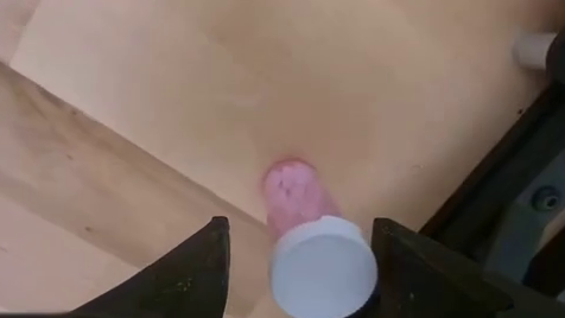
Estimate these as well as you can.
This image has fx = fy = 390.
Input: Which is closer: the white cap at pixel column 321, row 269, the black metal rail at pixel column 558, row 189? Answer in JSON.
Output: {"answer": "white cap"}
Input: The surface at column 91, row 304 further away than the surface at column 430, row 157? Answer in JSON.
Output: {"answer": false}
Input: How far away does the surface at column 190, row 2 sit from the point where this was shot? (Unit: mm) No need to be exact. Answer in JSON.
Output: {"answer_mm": 128}
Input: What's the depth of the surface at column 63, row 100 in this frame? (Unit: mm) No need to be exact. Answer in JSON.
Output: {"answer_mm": 133}
